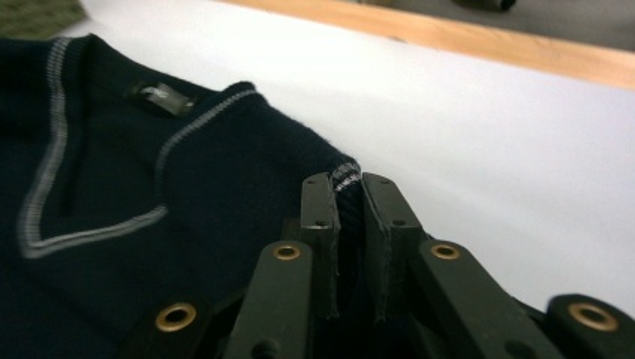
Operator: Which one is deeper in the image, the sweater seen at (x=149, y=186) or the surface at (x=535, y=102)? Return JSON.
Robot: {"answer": "surface at (x=535, y=102)"}
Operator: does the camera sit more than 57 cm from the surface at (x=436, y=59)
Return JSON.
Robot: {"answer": false}
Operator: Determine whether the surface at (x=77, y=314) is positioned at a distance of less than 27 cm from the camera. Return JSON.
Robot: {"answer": true}
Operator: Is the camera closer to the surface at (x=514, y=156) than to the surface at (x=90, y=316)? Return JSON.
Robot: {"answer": false}
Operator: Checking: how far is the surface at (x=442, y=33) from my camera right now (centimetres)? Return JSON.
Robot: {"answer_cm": 35.8}
